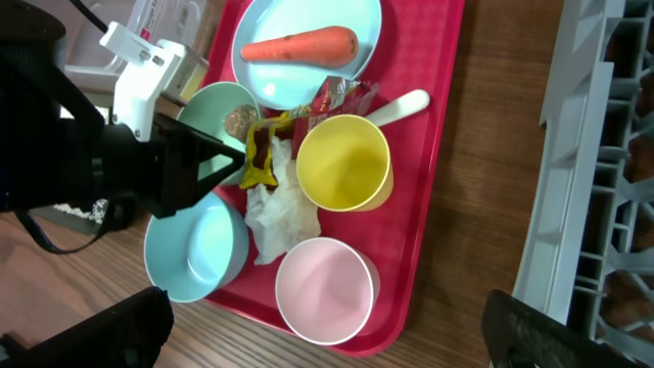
(1) Find a white spoon and give the pixel. Don't guess: give N/A if it isn't shown.
Solution: column 402, row 104
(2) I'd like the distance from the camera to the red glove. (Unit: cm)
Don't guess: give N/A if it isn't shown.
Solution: N/A
(3) The surface at column 387, row 89: how much farther than the surface at column 271, row 144 in cm?
Solution: about 5.1 centimeters
(4) What's the distance from my viewpoint to the surface at column 316, row 258 in cm?
Solution: about 28.6 centimeters
